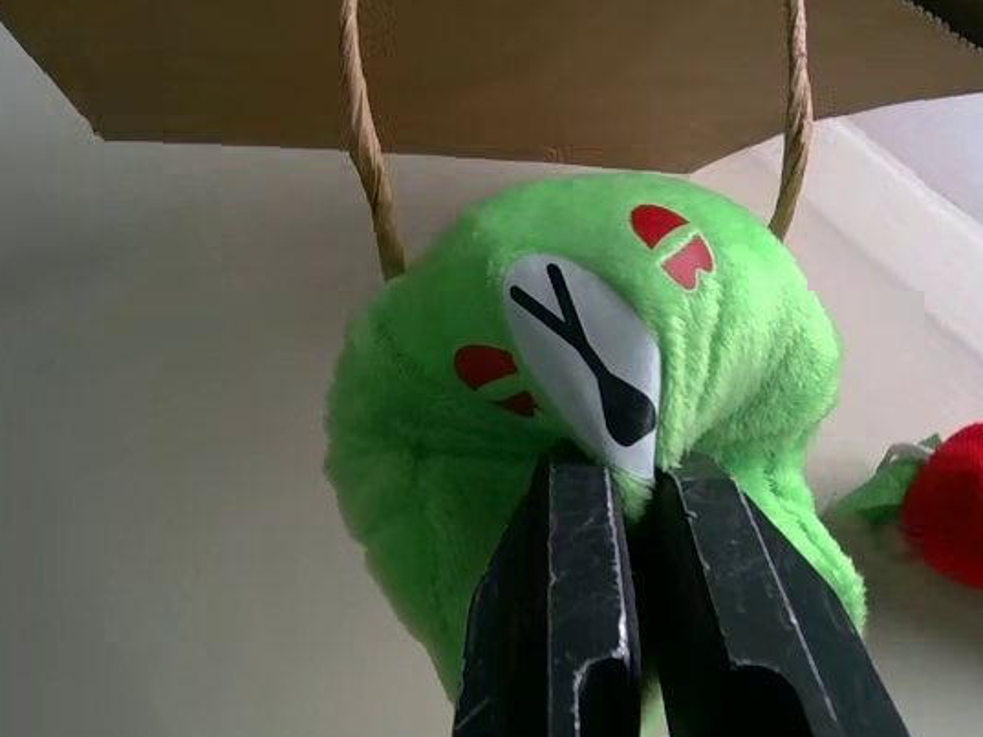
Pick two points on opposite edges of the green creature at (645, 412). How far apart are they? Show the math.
True span: about 7.9 cm
Edge pixels: (328, 469), (837, 378)
Span in pixels = sqrt((837 - 328)^2 + (469 - 378)^2) = 517 px
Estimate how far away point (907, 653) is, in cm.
19.9
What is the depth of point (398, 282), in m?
0.103
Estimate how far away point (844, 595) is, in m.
0.096
